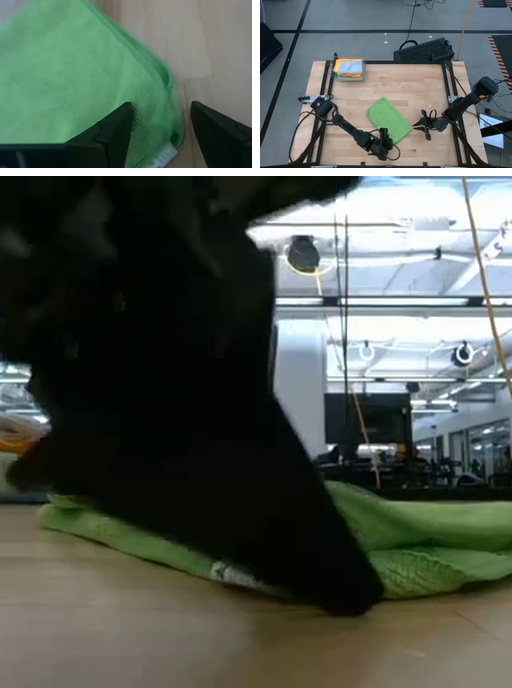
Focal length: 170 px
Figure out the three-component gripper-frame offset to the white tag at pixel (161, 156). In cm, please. 0.1 left / 2.5 down / 1.4 back
